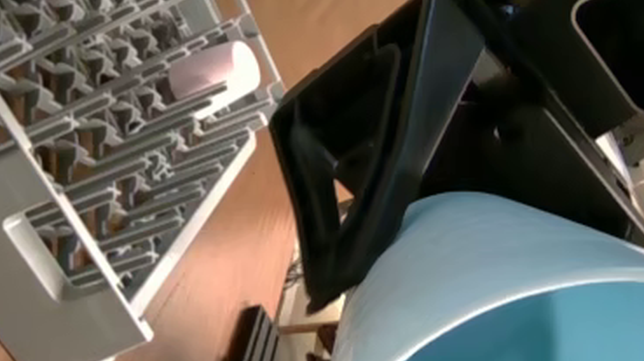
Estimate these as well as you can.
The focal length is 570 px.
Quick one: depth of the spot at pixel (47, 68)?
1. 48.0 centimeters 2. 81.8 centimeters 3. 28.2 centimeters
1
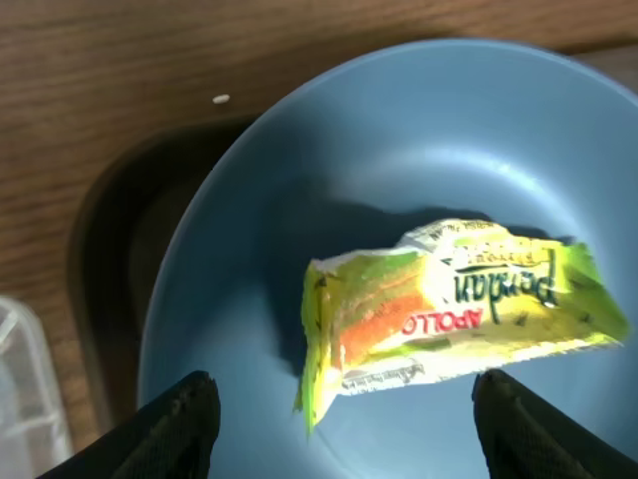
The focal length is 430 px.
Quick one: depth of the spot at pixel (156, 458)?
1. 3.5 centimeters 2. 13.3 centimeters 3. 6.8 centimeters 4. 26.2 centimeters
3
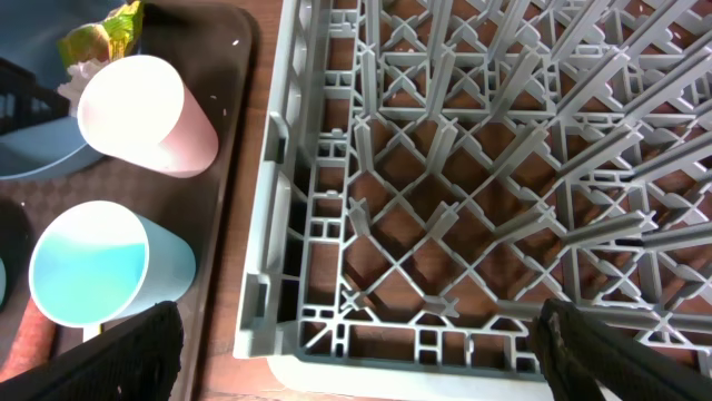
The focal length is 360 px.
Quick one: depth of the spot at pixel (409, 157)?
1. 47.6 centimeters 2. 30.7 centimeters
2
